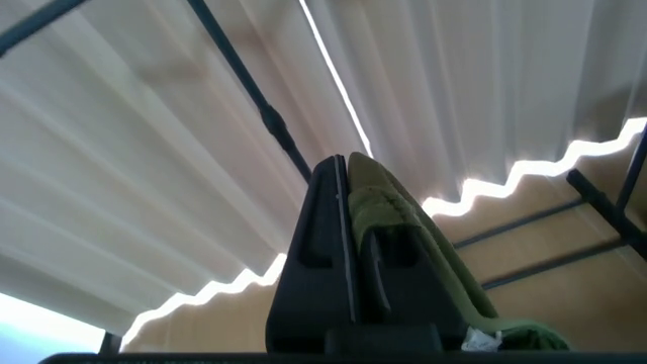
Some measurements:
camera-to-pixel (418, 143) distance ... 102.1cm
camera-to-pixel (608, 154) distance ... 112.8cm
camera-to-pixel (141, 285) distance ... 136.7cm
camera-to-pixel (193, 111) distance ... 83.1cm
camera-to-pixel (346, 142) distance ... 96.5cm
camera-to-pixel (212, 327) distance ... 139.7cm
